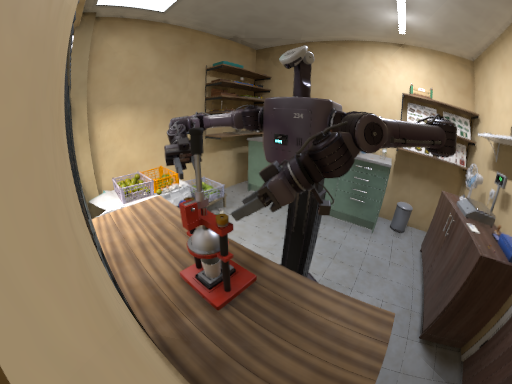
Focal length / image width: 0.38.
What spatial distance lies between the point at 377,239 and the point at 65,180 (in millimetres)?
2619

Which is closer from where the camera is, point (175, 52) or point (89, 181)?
point (89, 181)

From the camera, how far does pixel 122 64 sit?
1519 millimetres

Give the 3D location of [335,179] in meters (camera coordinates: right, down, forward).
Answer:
(1.004, -0.158, 2.341)

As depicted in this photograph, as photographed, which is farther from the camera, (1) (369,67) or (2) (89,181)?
(1) (369,67)

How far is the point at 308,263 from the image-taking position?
1.11 meters

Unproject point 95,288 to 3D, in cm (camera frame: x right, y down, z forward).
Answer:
(-7.5, 4.5, 6.2)

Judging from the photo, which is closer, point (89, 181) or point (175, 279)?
point (175, 279)

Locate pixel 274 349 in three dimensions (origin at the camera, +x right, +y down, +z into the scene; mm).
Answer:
(44, 378, 364)

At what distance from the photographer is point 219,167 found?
3224 mm

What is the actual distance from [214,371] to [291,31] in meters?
3.29

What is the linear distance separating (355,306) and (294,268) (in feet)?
2.17

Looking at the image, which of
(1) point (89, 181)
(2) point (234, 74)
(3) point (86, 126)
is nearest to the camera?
(3) point (86, 126)

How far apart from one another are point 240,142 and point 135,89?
6.729 ft

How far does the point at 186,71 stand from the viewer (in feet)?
7.23

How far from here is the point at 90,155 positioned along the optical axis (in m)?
1.51

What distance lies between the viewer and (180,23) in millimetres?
1755

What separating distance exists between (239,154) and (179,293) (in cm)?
317.5

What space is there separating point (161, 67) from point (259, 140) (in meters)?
1.74

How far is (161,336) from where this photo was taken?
36.4 centimetres

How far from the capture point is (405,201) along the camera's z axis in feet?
7.43

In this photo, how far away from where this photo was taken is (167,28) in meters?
1.72

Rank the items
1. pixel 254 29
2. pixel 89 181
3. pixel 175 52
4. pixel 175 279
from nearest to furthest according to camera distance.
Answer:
1. pixel 175 279
2. pixel 89 181
3. pixel 175 52
4. pixel 254 29
